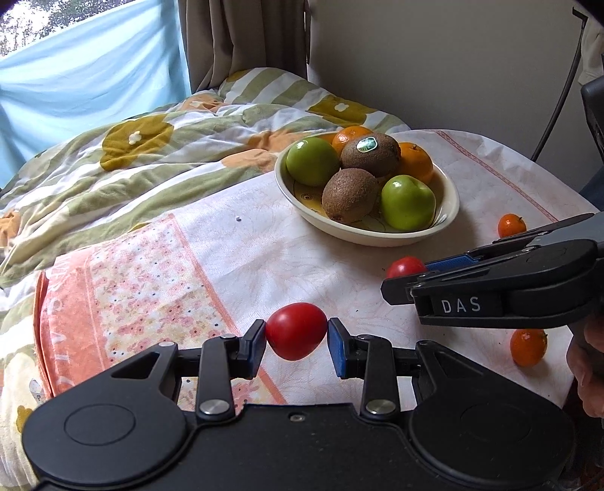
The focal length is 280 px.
- distance from the flowered quilt at (132, 158) to the red tomato at (296, 330) (centimetres): 79.0
- lens-to-red tomato at (296, 330) distance (centimetres): 13.6
- point-to-point distance the spot at (497, 129)–the spot at (228, 332) (centimetres): 99.1
- the flowered quilt at (132, 158) depth value (centimetres): 67.1
- range to the spot at (279, 134) (centimetres): 74.6
